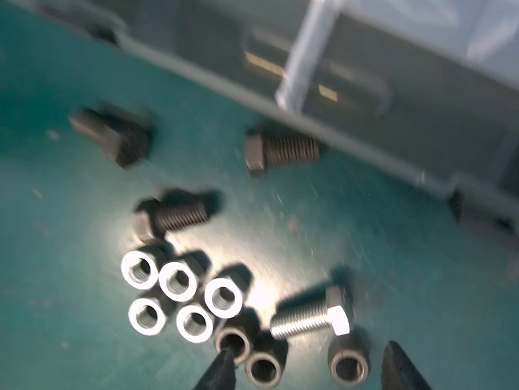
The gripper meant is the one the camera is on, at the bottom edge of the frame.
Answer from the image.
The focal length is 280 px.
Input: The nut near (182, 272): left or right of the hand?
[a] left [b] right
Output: [a] left
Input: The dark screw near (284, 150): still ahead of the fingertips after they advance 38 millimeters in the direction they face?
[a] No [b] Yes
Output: [b] Yes
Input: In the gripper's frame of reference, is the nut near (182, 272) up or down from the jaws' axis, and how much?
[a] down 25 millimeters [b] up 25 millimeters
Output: [a] down 25 millimeters
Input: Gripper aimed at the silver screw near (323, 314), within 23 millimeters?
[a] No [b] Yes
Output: [a] No
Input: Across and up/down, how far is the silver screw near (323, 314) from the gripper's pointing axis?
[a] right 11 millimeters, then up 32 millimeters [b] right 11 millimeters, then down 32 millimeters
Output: [b] right 11 millimeters, then down 32 millimeters
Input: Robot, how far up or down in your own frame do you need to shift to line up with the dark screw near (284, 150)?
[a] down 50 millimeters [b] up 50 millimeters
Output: [b] up 50 millimeters
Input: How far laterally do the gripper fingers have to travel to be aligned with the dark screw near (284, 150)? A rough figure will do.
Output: Left 11 millimeters.
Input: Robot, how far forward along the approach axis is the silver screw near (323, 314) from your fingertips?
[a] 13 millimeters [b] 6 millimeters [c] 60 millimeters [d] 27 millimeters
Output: [c] 60 millimeters
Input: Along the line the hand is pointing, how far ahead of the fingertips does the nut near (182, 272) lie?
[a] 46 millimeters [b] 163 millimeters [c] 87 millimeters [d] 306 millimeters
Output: [c] 87 millimeters
